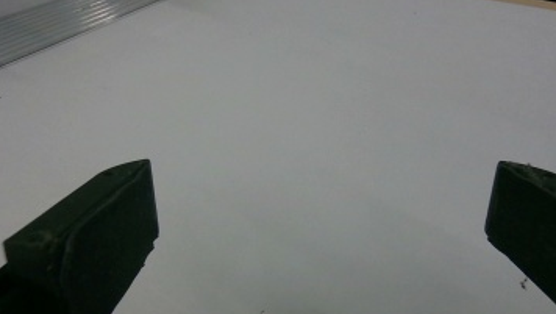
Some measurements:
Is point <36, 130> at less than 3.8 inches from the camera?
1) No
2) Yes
1) No
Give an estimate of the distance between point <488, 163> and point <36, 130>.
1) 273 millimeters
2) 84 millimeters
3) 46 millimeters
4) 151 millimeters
1) 273 millimeters
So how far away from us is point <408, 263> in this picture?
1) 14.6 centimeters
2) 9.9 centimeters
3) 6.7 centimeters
1) 14.6 centimeters
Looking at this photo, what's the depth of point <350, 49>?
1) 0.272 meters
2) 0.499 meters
1) 0.272 meters
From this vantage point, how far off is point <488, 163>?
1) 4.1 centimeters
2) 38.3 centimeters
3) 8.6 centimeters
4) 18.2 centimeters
4) 18.2 centimeters
